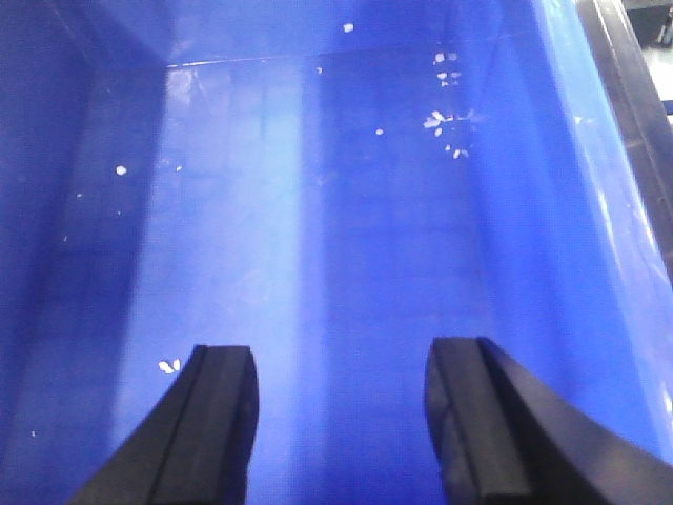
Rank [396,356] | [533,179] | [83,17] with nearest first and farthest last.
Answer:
[533,179] < [396,356] < [83,17]

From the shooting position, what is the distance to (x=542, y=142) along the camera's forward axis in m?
0.24

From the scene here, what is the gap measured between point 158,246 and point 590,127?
0.30m

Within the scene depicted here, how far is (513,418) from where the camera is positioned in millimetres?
87

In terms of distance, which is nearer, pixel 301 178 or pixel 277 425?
pixel 277 425

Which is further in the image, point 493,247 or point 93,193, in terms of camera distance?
point 93,193

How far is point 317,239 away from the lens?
37.8 cm

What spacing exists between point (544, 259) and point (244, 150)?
0.845 ft

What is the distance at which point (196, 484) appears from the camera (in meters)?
0.07

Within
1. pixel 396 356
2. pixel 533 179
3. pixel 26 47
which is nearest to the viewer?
pixel 533 179

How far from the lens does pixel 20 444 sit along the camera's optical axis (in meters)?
0.33

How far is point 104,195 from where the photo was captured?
409mm

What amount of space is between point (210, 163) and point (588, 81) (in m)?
0.29

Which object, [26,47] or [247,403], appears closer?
[247,403]

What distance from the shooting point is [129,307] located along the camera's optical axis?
36.3cm

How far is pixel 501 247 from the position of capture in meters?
0.33

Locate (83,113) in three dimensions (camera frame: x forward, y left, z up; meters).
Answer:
(0.442, 0.212, 0.101)

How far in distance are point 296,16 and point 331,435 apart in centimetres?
32.4

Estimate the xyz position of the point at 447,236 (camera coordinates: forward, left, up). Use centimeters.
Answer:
(37.1, -7.8, -0.1)

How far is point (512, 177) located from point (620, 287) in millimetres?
128

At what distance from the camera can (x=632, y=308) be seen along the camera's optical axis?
6.62 inches

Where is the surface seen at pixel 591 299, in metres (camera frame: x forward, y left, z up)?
(0.195, -0.093, -0.024)

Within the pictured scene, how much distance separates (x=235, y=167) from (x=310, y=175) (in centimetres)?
6.1
